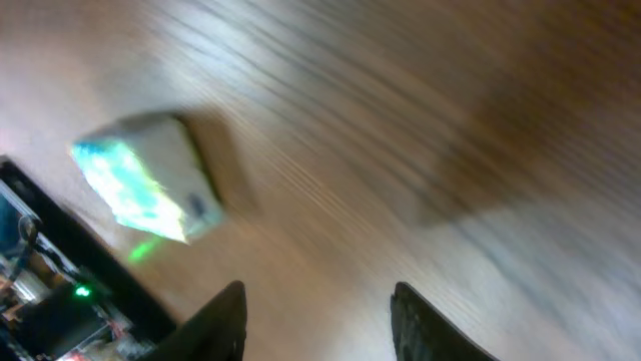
How far away from the fingertips is the packet seen at (150, 188)? Report lengths in millimeters. Leave out the unit. 93
